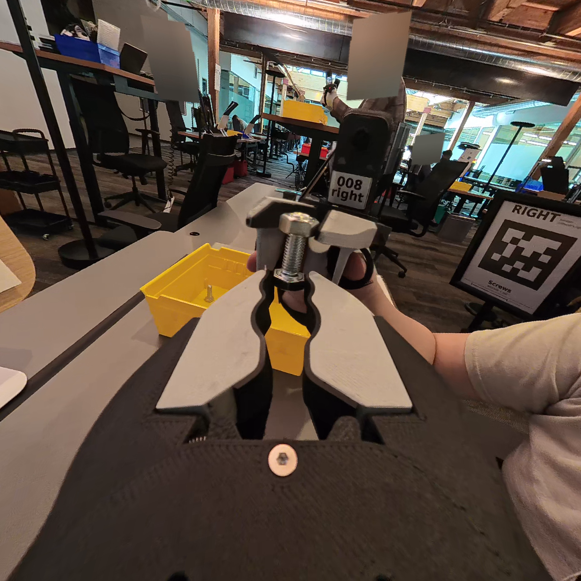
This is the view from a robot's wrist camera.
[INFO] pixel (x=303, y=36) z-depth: 4697 millimeters.
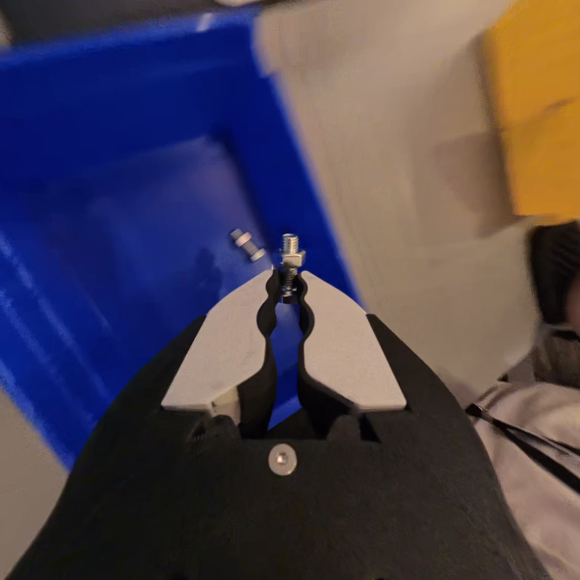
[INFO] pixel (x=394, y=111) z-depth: 303 millimeters.
